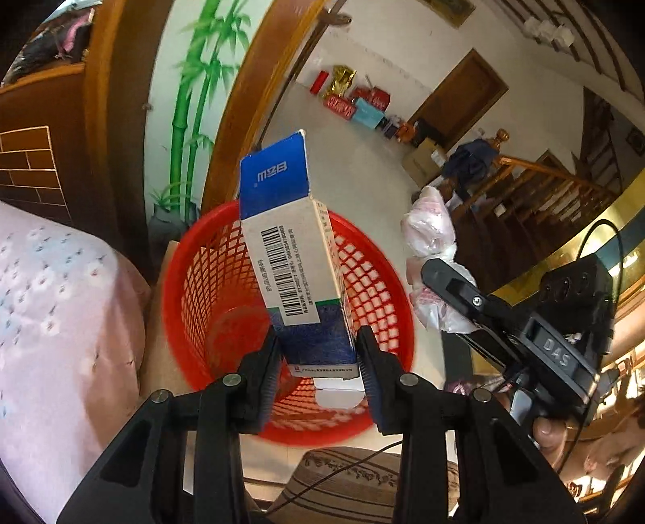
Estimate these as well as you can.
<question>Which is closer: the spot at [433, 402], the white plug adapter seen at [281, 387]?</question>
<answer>not visible</answer>
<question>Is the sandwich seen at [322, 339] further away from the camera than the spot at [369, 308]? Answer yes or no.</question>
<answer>can't see any sandwich</answer>
